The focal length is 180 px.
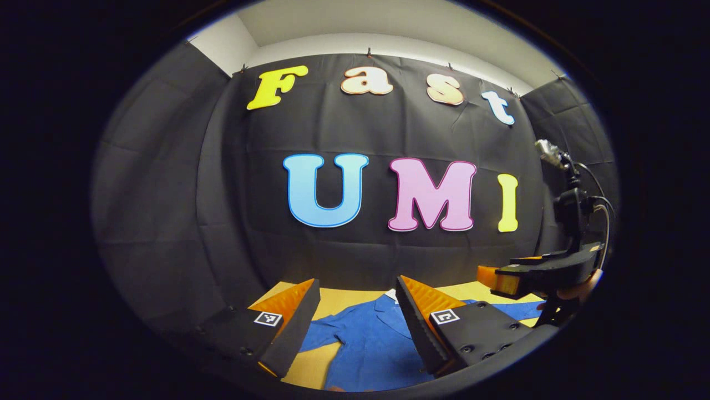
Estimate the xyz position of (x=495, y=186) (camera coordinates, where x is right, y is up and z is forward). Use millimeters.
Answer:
(638, 90, 612)

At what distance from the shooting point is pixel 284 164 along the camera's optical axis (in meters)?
0.68

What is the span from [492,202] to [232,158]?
4.084 feet

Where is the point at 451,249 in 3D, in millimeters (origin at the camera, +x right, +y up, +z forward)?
(425, -220, 665)

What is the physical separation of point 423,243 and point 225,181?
96.5cm

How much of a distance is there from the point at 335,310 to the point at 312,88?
1071 millimetres

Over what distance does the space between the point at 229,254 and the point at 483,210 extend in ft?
3.94

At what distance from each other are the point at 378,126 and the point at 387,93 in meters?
0.20

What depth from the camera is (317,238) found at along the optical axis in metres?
0.71

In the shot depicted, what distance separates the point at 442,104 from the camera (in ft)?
1.97

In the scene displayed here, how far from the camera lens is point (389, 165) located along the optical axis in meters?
0.66

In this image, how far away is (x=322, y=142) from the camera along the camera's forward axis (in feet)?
2.18

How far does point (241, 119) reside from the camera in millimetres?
683

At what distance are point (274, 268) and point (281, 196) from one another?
401 millimetres

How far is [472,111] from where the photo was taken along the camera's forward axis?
584 mm

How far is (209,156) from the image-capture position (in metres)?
0.62

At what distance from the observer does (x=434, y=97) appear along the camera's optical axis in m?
0.60

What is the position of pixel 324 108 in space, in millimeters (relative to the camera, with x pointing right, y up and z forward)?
(-127, 467, 648)
